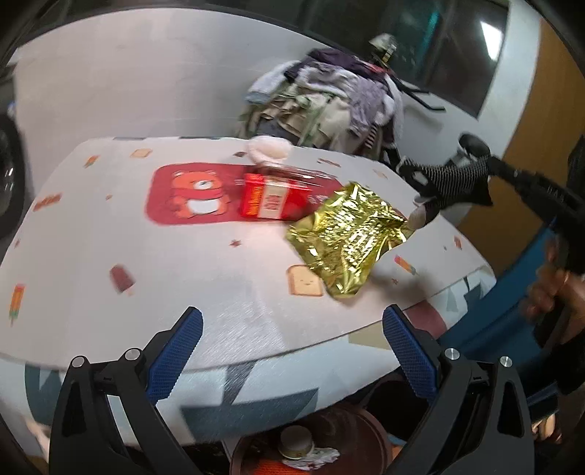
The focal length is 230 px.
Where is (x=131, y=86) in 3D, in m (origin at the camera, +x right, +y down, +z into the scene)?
(-0.722, -0.708, 0.631)

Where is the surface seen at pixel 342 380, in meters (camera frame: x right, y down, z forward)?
(0.050, 0.132, 0.184)

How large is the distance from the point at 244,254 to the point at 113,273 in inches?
6.08

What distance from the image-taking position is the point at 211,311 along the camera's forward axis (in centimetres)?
19.5

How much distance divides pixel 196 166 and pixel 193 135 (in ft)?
2.75

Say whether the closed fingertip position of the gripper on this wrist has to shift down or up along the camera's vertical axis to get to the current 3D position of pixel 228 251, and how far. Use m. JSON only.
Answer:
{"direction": "up", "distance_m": 0.025}

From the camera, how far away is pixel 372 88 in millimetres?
769

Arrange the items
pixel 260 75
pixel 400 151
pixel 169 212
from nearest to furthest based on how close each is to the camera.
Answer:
pixel 169 212 → pixel 260 75 → pixel 400 151

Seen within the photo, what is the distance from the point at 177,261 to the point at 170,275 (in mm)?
20

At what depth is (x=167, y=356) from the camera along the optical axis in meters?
0.07

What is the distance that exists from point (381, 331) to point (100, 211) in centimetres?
39.9

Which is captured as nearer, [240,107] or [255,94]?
[255,94]

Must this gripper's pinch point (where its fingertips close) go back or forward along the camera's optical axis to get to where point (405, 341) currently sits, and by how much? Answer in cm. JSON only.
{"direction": "back", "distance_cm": 4.7}

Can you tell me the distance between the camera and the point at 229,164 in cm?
41.1

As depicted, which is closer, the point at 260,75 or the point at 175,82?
the point at 175,82

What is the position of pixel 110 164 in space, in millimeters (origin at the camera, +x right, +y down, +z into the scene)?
(-345, -150, 308)

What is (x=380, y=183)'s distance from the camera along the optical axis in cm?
57.6

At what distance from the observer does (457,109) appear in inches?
38.06

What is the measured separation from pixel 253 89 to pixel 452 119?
1.25 m

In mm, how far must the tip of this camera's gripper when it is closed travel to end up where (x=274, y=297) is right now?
101

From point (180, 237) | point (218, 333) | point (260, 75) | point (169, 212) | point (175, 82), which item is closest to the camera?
point (218, 333)

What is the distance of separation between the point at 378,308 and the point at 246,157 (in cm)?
39.1

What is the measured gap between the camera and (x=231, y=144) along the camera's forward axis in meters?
0.50

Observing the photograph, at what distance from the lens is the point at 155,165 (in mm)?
344

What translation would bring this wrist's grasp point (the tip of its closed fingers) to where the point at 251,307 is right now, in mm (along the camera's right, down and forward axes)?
(-38, 28, 81)

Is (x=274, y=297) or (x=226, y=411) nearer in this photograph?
(x=226, y=411)

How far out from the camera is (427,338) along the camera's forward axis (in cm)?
7.5
